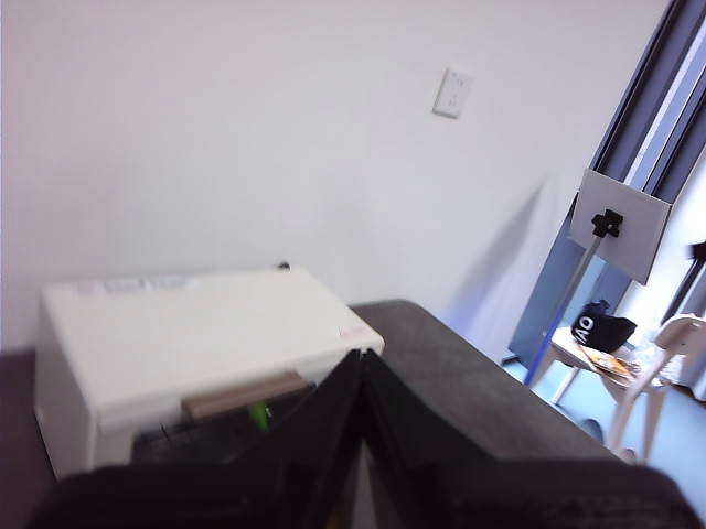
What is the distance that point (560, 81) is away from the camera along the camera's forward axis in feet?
4.135

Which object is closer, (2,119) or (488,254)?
(2,119)

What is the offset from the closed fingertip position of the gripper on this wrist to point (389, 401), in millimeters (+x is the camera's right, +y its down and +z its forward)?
(5, -3, -24)

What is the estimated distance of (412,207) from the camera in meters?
1.147

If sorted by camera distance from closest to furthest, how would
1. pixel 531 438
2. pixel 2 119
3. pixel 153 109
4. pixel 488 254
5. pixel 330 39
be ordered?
pixel 2 119 < pixel 153 109 < pixel 330 39 < pixel 531 438 < pixel 488 254

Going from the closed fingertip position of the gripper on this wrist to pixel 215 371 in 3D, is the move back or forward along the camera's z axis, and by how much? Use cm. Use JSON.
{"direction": "forward", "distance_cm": 39.0}

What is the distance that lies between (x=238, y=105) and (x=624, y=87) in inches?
47.47

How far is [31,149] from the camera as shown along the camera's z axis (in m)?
0.644

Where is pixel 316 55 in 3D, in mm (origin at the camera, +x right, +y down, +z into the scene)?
(-74, -344, 824)

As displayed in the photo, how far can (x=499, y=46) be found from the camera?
107.0cm

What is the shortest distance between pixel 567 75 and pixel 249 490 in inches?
55.63

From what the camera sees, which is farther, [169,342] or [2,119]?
[2,119]

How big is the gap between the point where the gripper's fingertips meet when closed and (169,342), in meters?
0.465

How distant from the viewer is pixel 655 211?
3.886ft

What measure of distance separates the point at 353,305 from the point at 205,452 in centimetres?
60.3

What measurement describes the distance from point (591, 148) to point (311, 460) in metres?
1.647

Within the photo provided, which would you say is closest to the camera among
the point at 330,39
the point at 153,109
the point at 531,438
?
the point at 153,109

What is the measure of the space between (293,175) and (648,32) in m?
1.148

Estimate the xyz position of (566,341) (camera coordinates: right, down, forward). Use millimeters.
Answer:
(866, 321, 2120)

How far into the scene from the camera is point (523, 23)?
1.080 metres

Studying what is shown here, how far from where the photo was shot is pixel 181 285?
643 millimetres

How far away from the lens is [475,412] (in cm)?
93.7

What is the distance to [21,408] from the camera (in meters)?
0.665

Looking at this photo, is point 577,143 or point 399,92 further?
point 577,143

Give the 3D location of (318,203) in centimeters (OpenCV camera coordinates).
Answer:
(-8.3, -12.0, 97.1)

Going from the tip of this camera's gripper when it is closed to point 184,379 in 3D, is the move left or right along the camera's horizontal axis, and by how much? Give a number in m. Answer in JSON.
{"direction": "left", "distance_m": 0.173}

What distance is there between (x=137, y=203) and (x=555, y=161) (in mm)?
1131
